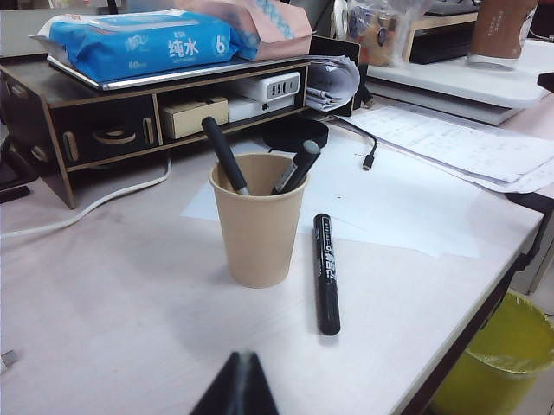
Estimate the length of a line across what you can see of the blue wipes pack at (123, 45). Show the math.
Physical size: about 18.5 cm
Edge pixels: (64, 49), (232, 40)
Apparent size = sqrt((232 - 64)^2 + (49 - 40)^2) = 168 px
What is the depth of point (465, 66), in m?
0.825
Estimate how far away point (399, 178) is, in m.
0.498
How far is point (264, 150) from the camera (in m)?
0.557
